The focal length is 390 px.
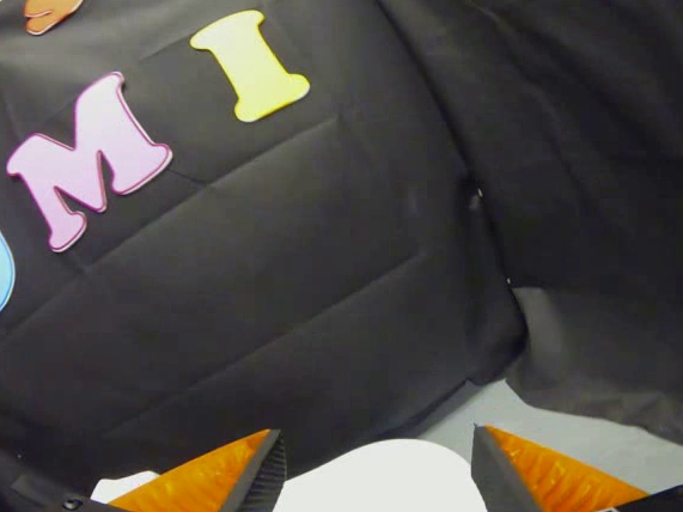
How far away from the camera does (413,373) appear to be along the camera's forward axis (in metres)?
0.93

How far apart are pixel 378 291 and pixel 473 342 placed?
349 millimetres

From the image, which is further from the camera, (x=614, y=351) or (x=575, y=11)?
(x=614, y=351)

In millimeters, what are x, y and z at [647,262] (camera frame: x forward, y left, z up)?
(541, -538, -3)

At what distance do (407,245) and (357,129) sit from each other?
1.010 ft

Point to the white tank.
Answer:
[121, 486]

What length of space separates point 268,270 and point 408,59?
2.023 feet

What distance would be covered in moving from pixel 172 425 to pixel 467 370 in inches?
31.44

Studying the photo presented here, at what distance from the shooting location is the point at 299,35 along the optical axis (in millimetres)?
721

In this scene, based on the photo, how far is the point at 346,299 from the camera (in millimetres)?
842

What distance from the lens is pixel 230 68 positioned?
71.0 centimetres

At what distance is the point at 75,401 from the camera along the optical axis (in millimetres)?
756

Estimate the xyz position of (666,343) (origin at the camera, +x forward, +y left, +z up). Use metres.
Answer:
(0.577, -0.659, -0.195)

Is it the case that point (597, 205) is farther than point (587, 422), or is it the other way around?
point (587, 422)

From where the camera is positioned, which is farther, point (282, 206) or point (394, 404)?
point (394, 404)

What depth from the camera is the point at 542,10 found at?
1.443ft

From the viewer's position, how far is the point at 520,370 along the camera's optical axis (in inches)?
40.53

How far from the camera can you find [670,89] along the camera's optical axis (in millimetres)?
334
